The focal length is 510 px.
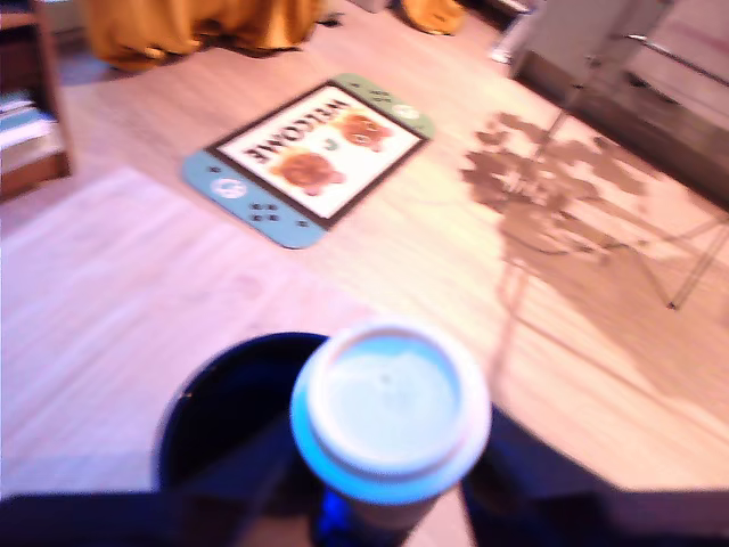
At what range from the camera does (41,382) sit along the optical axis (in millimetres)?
243

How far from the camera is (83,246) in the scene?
0.30 m

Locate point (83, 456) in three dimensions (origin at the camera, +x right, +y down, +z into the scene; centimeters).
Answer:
(-12.5, 7.9, 22.7)

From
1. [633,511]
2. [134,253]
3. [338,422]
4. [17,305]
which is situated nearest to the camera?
[633,511]

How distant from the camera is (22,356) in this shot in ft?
0.81

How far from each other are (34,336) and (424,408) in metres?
0.24

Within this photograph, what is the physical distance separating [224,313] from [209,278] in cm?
2.7

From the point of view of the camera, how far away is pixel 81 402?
241mm

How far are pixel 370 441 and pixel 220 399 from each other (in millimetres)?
104

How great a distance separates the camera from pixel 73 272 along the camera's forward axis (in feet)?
0.93

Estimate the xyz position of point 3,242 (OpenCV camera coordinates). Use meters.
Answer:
(-0.201, -0.020, 0.285)

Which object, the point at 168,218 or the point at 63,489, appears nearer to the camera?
the point at 63,489

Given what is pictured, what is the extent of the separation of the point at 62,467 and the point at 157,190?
18.0cm

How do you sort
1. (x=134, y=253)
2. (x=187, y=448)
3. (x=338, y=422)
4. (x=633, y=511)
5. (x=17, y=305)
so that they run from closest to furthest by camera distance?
(x=633, y=511)
(x=338, y=422)
(x=187, y=448)
(x=17, y=305)
(x=134, y=253)

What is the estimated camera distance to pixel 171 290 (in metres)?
0.29

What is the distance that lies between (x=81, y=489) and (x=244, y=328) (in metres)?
0.11

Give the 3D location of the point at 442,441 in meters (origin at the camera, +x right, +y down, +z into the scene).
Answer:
(0.013, 0.029, 0.092)

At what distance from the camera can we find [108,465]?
8.95 inches

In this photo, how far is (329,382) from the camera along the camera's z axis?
98 mm

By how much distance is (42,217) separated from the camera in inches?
11.87

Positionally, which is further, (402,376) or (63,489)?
(63,489)

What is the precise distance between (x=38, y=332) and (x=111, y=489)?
0.09 metres

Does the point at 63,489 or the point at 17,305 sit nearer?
the point at 63,489
